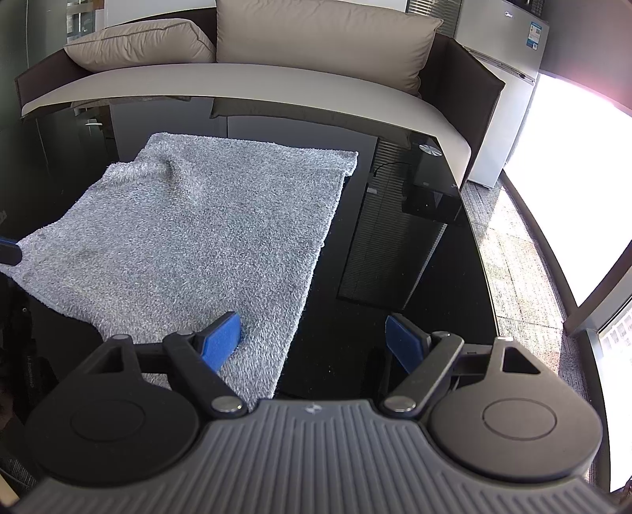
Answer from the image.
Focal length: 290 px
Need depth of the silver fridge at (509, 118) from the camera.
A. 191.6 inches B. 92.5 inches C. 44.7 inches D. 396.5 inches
C
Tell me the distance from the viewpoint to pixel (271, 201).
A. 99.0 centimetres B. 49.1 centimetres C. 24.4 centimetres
C
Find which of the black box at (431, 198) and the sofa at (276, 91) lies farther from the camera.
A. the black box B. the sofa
B
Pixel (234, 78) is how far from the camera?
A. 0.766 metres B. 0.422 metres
A
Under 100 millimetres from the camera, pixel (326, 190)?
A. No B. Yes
A
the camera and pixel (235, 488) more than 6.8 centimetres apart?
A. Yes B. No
B
